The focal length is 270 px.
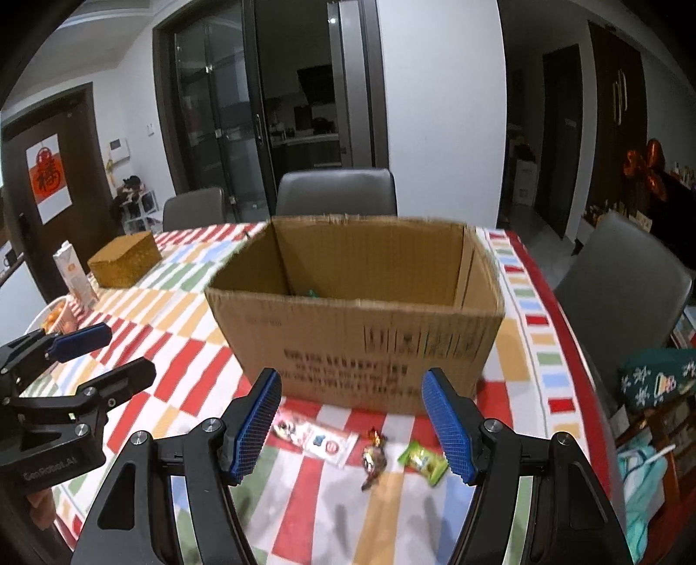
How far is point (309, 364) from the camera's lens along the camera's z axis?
0.22 meters

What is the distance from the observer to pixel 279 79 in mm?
2599

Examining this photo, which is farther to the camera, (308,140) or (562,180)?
(308,140)

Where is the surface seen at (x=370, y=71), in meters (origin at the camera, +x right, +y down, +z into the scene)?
(0.089, -1.090, 0.933)

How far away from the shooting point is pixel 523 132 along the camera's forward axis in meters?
2.44

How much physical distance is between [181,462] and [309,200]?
2.623 feet

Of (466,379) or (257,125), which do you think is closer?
(466,379)

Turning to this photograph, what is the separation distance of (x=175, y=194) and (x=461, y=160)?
1961 millimetres

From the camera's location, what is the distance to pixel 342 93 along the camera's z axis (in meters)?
1.23

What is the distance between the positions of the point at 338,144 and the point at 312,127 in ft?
1.86

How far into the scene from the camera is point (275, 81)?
2.63m

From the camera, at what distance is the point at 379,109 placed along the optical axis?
1.06 m

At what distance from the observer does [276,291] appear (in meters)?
0.33

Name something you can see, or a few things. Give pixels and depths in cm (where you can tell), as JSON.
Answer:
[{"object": "green candy", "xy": [422, 461], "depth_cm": 20.5}, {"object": "woven brown box", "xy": [125, 258], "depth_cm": 50.0}, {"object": "brown foil candy", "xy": [374, 461], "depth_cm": 20.9}, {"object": "juice carton", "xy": [74, 276]}]

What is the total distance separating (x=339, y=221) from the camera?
291 mm

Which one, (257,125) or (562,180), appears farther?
(562,180)

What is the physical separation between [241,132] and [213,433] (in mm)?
1831

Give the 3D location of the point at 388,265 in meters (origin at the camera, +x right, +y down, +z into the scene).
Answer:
(0.042, -0.040, 0.312)
